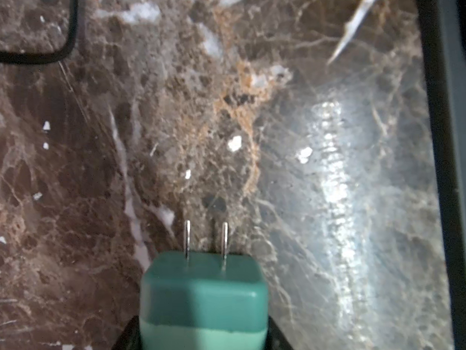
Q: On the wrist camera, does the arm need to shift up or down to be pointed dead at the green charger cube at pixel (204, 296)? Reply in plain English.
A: Up, as the camera sees it.
